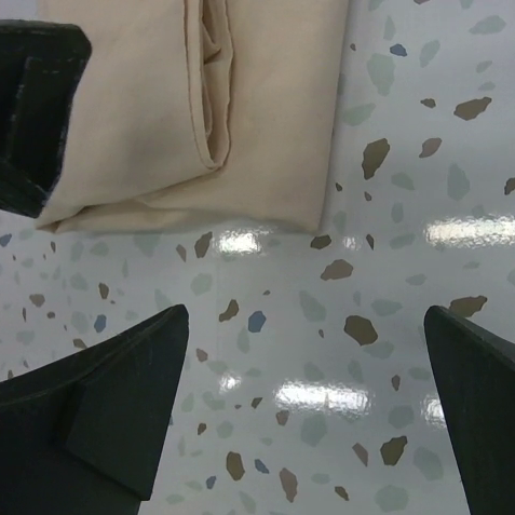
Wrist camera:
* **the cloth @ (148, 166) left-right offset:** Left: 9.5 cm.
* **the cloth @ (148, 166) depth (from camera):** 25.2 cm.
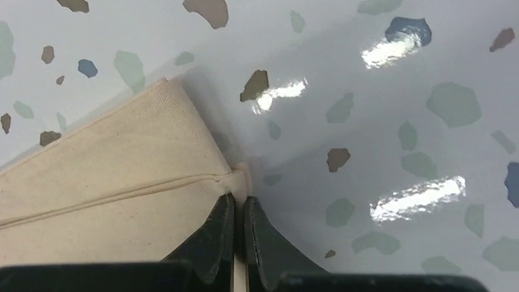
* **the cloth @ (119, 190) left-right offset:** Left: 5.6 cm.
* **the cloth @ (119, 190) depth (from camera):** 16.1 cm.
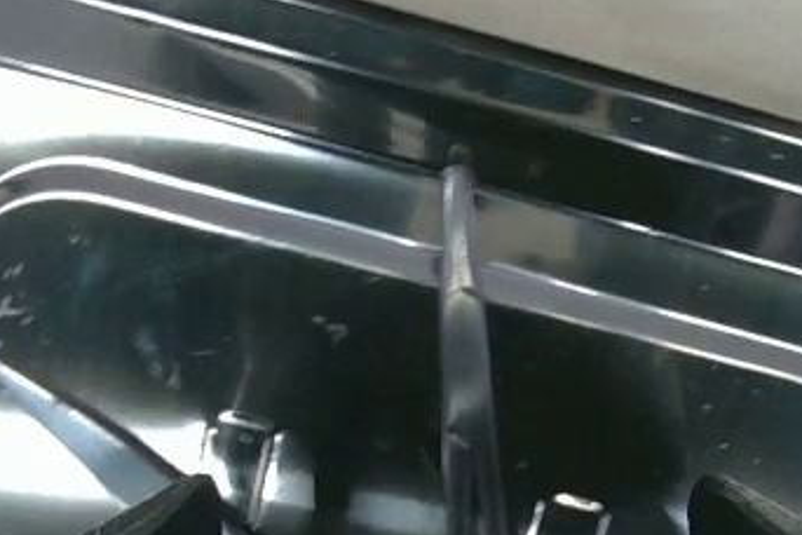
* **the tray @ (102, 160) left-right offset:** Left: 5.7 cm.
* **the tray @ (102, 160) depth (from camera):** 14.8 cm.
